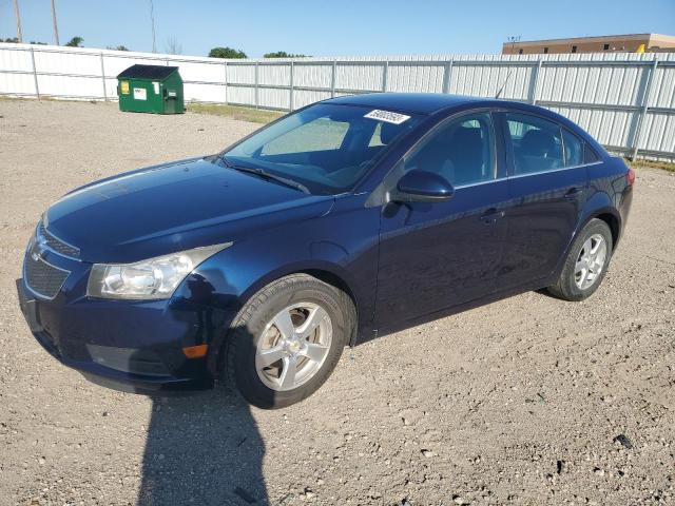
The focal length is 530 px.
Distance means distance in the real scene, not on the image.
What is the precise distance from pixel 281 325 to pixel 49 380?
1.47 meters

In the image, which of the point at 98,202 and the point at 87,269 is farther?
the point at 98,202

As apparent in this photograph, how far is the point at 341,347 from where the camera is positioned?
305cm

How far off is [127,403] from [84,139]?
39.9ft

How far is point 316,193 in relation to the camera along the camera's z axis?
3025 mm

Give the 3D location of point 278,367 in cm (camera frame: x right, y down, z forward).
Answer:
(-32, 63, 289)

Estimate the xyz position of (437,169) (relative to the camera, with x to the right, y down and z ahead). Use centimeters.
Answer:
(63, -53, 335)

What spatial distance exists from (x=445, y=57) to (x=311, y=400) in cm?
1772

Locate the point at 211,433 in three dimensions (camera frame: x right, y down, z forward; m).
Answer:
(-0.65, 0.93, 2.72)

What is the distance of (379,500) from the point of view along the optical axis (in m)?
2.35

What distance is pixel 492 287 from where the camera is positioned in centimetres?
378

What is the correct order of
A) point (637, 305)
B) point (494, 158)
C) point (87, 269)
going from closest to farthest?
point (87, 269) → point (494, 158) → point (637, 305)

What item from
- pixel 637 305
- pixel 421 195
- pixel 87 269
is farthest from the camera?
pixel 637 305

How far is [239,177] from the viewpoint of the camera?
339 centimetres

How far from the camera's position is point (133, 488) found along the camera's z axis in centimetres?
234

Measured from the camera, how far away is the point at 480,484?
247cm

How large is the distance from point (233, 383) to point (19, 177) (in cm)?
735

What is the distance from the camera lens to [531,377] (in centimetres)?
342

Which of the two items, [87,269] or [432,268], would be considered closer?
[87,269]

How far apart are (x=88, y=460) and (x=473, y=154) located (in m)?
2.86

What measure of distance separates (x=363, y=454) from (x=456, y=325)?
172 centimetres

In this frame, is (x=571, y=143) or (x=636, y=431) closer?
(x=636, y=431)

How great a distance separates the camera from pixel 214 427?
277 cm
